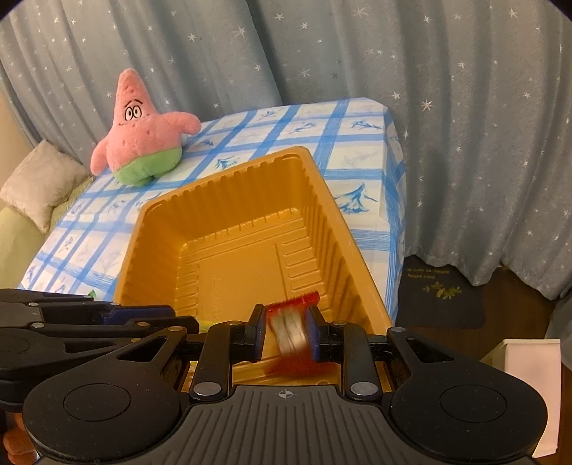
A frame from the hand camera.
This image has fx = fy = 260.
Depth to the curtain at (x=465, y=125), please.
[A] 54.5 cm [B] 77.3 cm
A
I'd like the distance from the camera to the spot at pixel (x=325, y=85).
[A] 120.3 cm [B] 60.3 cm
B
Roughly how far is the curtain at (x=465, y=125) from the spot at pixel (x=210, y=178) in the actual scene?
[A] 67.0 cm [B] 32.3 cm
A
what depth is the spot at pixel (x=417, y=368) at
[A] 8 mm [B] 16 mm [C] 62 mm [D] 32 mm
C
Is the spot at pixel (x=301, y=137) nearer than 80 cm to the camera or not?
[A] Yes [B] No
A
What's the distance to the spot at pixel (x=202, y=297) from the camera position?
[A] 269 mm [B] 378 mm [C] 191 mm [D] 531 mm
A
